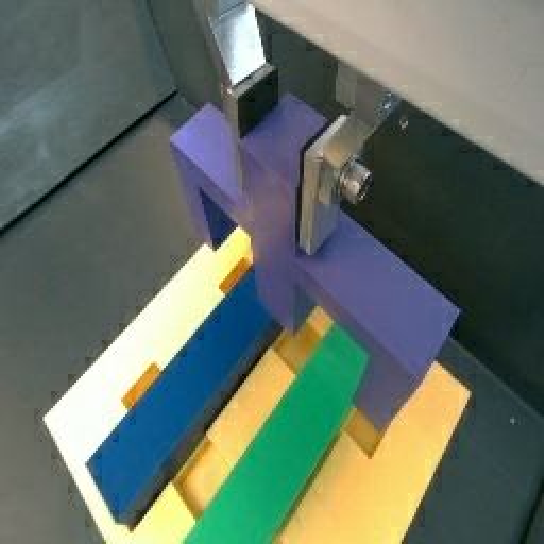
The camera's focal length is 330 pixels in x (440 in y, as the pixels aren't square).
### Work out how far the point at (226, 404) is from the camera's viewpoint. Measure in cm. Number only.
26.1

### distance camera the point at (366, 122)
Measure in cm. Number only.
10.9

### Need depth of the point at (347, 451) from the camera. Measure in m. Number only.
0.234

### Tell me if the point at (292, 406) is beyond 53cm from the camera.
no

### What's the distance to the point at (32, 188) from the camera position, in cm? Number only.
40.4

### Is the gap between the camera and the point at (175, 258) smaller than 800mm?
yes

